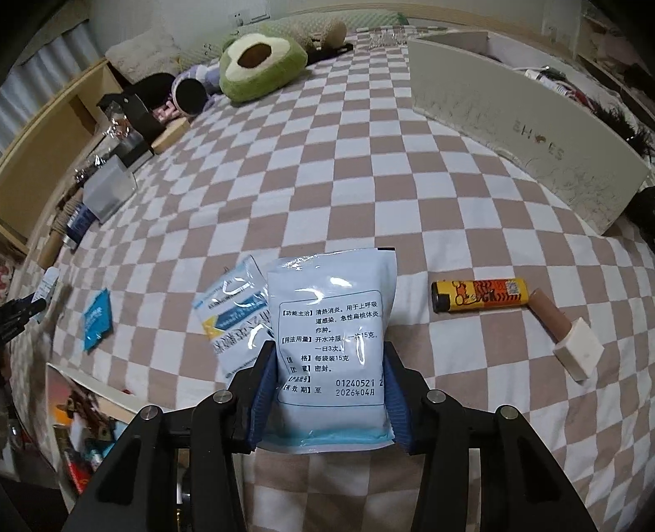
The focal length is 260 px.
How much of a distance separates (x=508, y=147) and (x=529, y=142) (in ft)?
0.11

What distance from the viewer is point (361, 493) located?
113 millimetres

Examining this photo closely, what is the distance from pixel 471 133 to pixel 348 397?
32.3cm

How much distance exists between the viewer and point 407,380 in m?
0.08

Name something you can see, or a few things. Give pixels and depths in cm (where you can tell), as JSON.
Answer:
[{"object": "yellow lighter", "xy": [478, 294], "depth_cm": 15.6}, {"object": "white shoe box", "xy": [514, 134], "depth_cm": 20.1}, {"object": "white block", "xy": [576, 352]}]

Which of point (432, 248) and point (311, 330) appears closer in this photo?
point (311, 330)

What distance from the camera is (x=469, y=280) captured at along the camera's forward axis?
17.3cm

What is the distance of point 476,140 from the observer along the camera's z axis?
0.833ft

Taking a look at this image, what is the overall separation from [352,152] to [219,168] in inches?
6.92

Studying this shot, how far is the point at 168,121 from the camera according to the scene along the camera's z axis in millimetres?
453

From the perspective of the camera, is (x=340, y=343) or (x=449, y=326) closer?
(x=340, y=343)

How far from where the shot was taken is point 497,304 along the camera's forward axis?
0.501ft

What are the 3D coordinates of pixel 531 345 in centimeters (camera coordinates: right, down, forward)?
(15.0, 5.5, 13.8)

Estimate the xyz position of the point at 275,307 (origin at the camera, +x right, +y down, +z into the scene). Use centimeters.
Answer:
(-2.5, 2.0, 12.2)

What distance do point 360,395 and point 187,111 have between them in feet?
1.93

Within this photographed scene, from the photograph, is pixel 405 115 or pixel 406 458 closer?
pixel 406 458

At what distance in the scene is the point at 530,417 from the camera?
11.2 centimetres

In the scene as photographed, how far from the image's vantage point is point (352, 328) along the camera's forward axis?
0.11 meters
